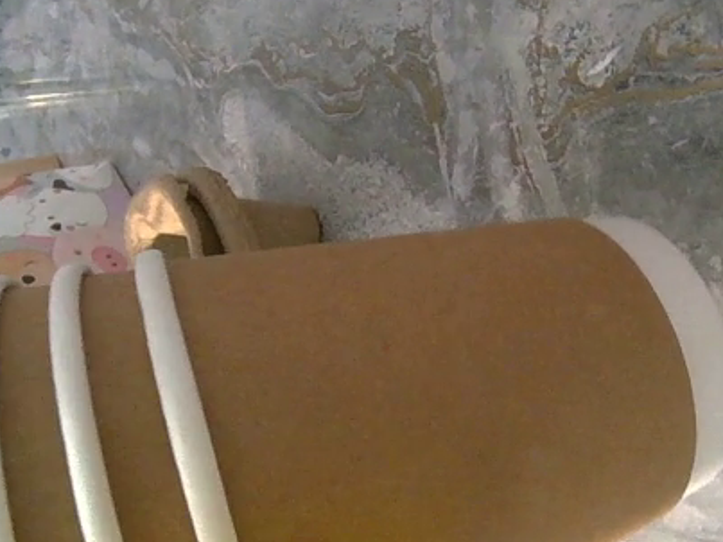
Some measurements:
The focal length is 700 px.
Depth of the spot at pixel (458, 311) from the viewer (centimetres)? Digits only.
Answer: 11.6
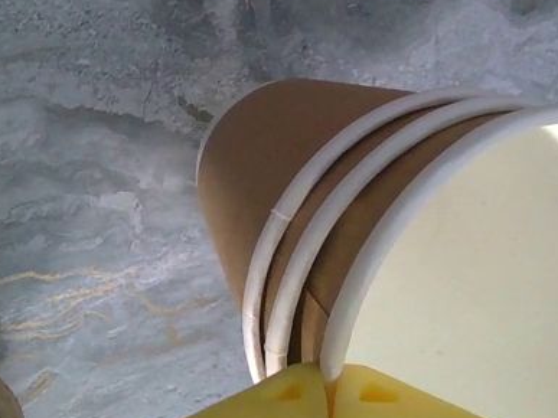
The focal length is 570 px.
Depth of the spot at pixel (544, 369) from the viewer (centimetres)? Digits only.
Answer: 13.5
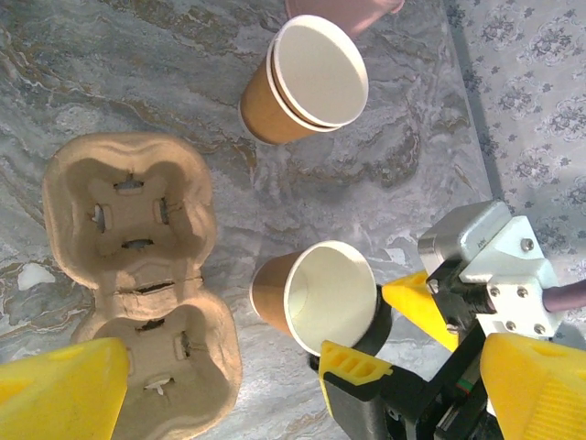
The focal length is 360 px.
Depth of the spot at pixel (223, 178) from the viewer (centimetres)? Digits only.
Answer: 33.6
